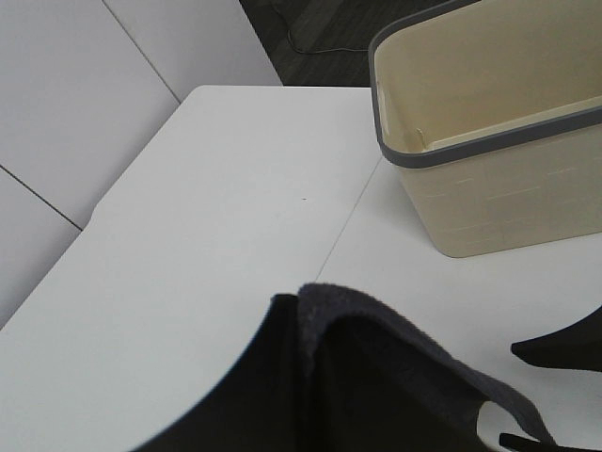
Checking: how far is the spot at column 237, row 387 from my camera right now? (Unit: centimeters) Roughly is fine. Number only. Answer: 8
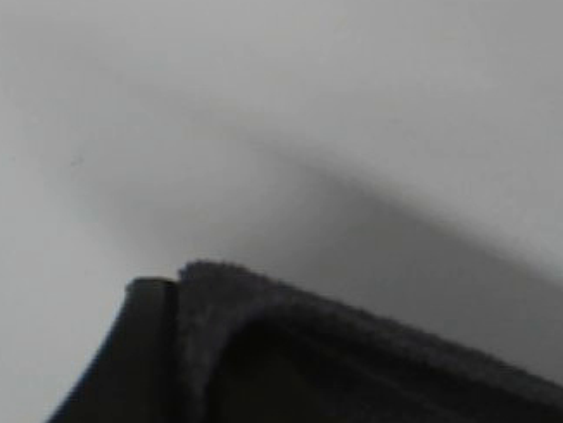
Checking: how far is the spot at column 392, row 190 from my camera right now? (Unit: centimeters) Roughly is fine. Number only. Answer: 45
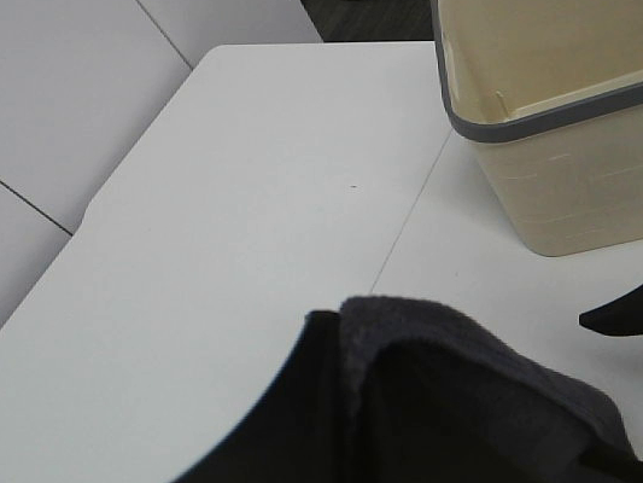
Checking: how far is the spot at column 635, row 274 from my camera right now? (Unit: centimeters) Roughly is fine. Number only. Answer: 54
